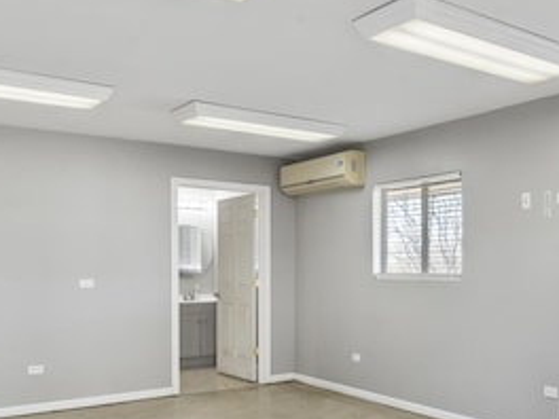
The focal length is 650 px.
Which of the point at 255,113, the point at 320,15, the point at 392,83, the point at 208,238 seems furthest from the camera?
the point at 208,238

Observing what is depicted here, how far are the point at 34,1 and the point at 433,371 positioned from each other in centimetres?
396

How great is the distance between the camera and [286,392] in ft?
22.4

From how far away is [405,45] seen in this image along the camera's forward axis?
347 centimetres

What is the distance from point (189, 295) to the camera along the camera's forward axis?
30.3 ft

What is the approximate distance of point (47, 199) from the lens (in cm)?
654

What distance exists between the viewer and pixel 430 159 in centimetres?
572

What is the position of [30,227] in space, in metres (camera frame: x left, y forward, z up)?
(2.16, 6.45, -0.21)

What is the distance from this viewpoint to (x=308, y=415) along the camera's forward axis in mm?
5707

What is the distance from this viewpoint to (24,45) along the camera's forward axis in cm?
409

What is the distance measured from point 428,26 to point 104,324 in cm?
470

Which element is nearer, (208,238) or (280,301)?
(280,301)

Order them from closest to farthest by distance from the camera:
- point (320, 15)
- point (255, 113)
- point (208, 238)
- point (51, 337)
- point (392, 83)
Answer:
point (320, 15) → point (392, 83) → point (255, 113) → point (51, 337) → point (208, 238)

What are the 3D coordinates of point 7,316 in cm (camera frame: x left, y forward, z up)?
(234, 629, -99)

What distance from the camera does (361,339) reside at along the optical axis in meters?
6.48

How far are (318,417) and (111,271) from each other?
8.35 ft

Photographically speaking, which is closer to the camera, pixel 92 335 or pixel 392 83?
pixel 392 83

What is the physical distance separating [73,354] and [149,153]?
6.87 feet

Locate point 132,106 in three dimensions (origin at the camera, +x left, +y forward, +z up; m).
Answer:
(1.08, 5.51, 0.75)

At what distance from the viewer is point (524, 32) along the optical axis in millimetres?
3360

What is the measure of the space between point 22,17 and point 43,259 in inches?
129

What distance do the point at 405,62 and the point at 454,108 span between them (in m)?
1.21
